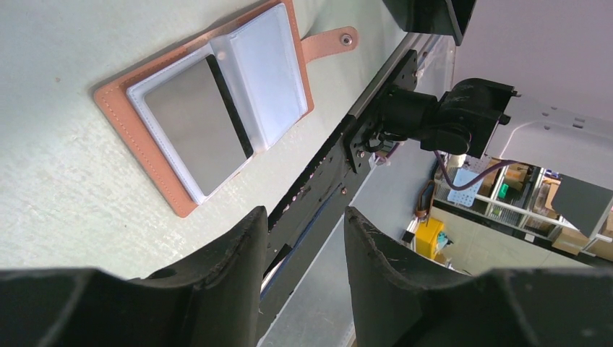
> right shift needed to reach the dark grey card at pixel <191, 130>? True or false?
False
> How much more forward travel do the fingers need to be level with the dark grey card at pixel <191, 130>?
6.9 cm
